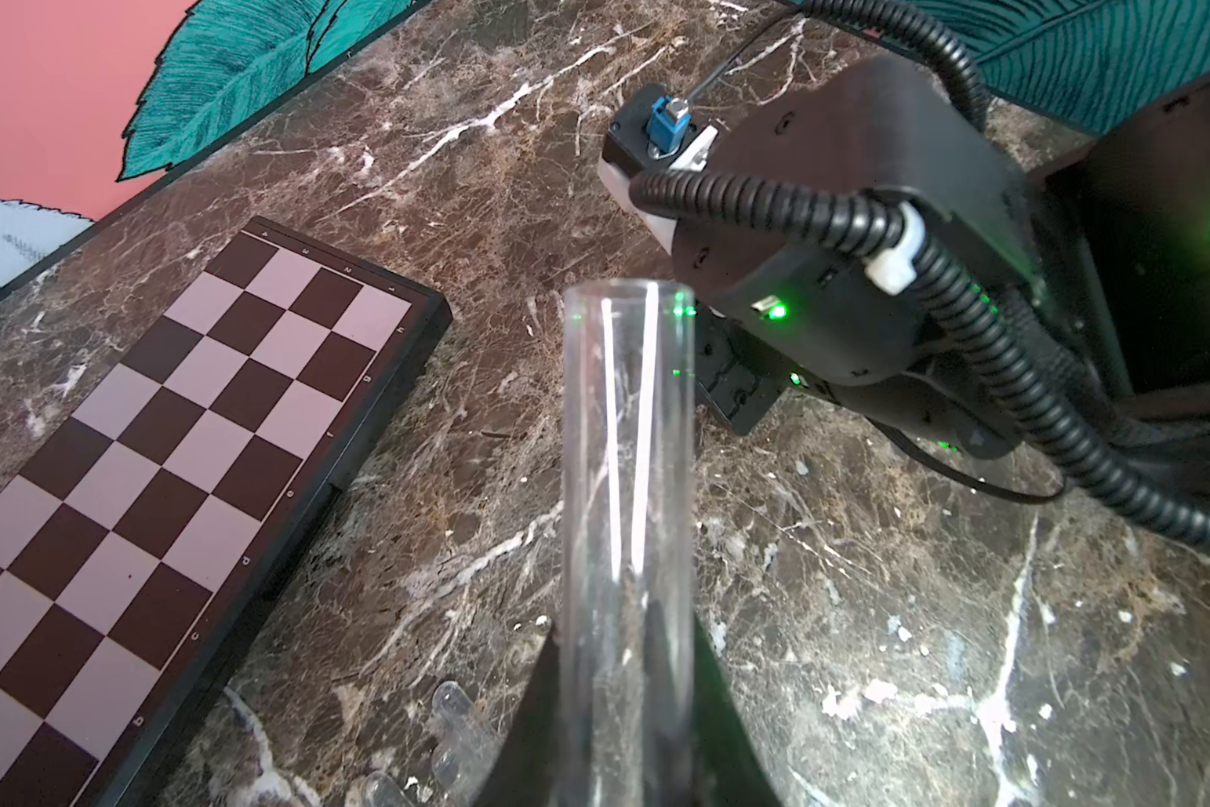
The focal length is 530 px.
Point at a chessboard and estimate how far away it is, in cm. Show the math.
Position in the image: (158, 485)
Endpoints: (22, 467), (263, 618)
Apparent size = sqrt((263 - 22)^2 + (618 - 467)^2) = 284 px
Physical size: about 14.6 cm
Depth = focal length * physical size / apparent size = 530 * 14.6 / 284 = 27.2 cm
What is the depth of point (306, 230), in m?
0.38
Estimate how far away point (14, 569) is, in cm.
24.5
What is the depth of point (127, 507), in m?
0.26
